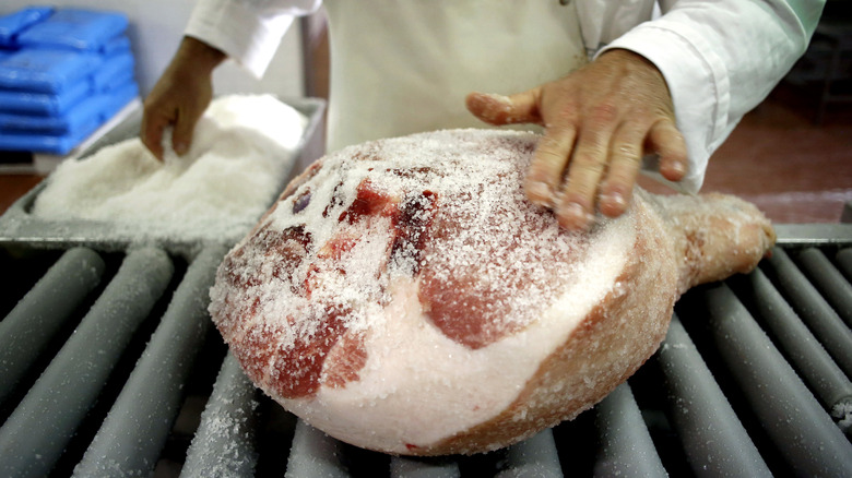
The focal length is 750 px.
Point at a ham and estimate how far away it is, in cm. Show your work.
Location: (459, 291)
Edges: (214, 313), (765, 252)
Size in the image = sqrt((765 - 214)^2 + (313 - 252)^2) = 554 px
Actual size: about 55.0 cm
Depth = focal length * actual size / size in the image = 750 * 55.0 / 554 = 74.5 cm
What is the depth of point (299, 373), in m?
0.744
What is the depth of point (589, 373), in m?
0.738
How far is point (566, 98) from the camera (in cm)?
79.5
